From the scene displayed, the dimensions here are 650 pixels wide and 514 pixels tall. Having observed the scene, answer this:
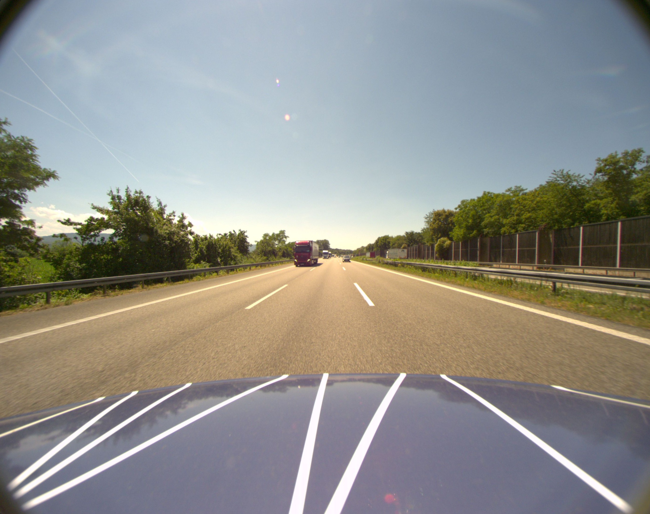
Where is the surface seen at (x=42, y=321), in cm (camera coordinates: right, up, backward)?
(-793, -174, -637)

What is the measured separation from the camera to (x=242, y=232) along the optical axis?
1613 inches

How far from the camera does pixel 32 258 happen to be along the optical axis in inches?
403

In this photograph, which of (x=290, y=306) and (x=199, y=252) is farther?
(x=199, y=252)

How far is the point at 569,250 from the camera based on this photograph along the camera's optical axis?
27815mm

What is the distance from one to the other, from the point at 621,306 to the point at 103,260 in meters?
23.2

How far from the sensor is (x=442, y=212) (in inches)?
2460

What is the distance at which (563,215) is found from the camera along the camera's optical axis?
97.4 feet

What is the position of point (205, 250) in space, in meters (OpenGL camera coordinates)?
(-13.04, 0.96, -24.68)

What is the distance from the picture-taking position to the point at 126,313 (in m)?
7.14

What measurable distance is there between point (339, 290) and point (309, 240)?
26.2 metres

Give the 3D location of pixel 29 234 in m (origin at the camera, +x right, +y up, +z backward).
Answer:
(-12.22, 1.02, -9.41)

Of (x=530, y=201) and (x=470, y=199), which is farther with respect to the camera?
(x=470, y=199)

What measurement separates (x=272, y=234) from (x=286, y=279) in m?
59.1

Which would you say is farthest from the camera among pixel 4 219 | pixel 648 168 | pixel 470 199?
pixel 470 199

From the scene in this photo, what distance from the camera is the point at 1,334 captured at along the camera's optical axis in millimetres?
5359

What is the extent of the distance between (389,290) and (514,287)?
211 inches

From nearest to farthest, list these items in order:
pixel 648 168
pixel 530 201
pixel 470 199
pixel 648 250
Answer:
pixel 648 250 → pixel 648 168 → pixel 530 201 → pixel 470 199

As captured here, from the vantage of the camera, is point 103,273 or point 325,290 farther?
point 103,273

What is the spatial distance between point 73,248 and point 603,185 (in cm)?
5015

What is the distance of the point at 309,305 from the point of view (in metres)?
7.67

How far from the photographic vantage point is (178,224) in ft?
61.0

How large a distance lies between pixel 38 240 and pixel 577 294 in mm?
21709
